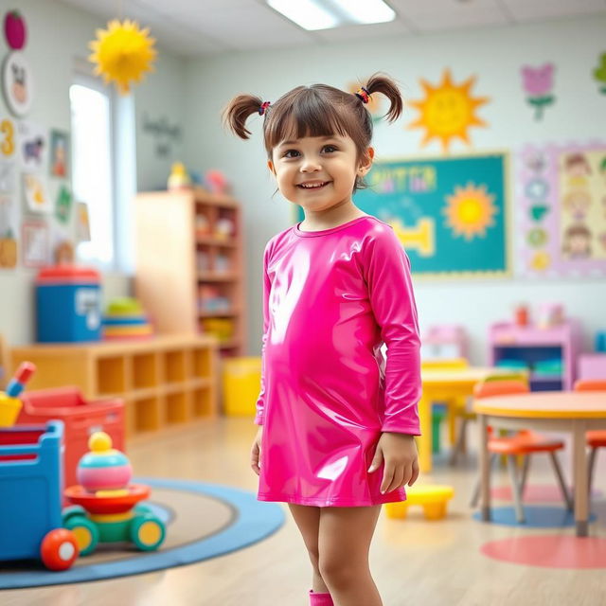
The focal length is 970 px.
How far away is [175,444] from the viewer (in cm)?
598

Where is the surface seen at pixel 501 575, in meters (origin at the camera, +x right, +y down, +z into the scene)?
(0.61, 0.84, 3.01)

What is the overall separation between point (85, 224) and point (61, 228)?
0.32m

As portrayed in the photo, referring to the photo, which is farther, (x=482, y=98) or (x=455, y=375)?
(x=482, y=98)

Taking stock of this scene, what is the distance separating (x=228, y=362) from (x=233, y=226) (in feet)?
3.69

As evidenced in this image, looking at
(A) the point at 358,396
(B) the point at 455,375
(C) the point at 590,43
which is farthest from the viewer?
(C) the point at 590,43

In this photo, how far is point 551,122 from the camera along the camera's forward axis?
23.8 feet

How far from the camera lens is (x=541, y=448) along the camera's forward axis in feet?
12.7

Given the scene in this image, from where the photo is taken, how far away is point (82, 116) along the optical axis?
273 inches

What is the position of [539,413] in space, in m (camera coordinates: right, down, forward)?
(0.84, 0.39, 3.48)

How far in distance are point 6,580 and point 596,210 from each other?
17.7 feet

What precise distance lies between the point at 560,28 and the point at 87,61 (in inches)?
135

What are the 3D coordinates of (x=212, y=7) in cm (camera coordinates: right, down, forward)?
(-62, -203, 668)

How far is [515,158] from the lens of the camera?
7355 millimetres

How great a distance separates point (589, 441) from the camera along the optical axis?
3975 millimetres

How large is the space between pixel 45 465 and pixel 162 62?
208 inches

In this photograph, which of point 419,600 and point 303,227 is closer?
point 303,227

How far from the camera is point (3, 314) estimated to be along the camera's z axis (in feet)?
19.1

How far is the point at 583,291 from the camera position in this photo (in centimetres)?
718

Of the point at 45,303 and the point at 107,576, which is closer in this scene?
the point at 107,576

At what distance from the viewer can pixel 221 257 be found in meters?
7.75

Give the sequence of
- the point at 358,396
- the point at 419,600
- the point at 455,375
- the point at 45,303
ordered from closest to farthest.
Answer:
the point at 358,396 < the point at 419,600 < the point at 455,375 < the point at 45,303

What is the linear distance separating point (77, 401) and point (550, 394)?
2062mm
